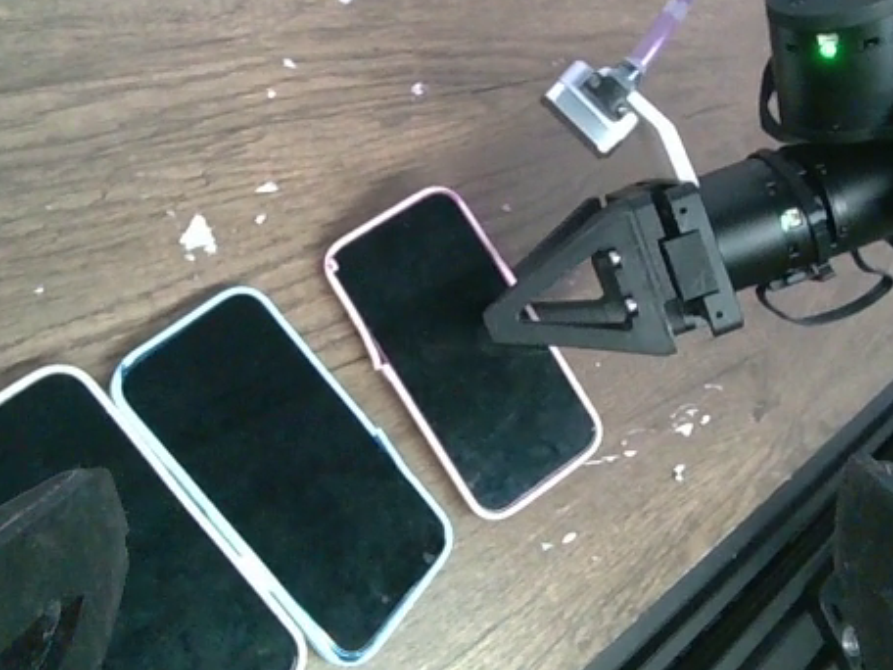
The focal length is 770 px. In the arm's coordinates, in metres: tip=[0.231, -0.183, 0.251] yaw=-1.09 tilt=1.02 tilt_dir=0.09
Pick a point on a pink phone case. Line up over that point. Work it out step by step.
Pink phone case: pixel (380, 363)
Where the gripper would land: (140, 585)
Gap right in the picture ~ 0.090 m
Gap up in the picture ~ 0.097 m
Picture right, in the arm's axes = (cos(yaw), sin(yaw)) = (cos(-1.09), sin(-1.09)) = (0.462, -0.887)
Picture up, in the arm's axes = (-sin(yaw), cos(yaw)) = (0.887, 0.462)
Move = gap right * picture right + gap up * picture up = 0.090 * (0.462, -0.887) + 0.097 * (0.887, 0.462) = (0.128, -0.035) m
Target = tip + move = (0.231, -0.183) + (0.128, -0.035) = (0.359, -0.218) m
Length of the move = sqrt(0.128**2 + (-0.035)**2) = 0.133 m
Lined up before the move (within 0.02 m)? 0.133 >= 0.02, so no
